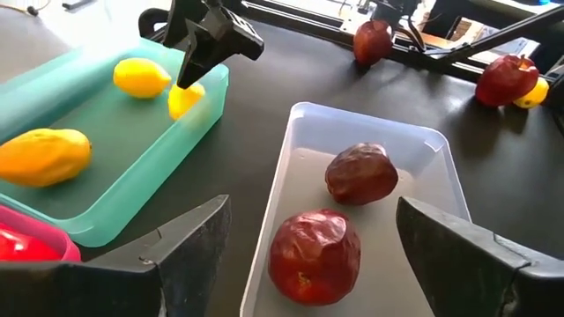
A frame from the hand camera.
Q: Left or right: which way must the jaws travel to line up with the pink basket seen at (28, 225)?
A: left
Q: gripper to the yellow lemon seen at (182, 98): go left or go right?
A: left
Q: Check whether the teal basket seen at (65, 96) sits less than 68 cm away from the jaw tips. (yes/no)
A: yes
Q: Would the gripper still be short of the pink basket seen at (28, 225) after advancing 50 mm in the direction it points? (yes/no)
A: yes
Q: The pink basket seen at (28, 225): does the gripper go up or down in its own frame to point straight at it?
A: down
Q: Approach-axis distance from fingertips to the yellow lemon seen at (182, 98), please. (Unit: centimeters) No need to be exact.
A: 24
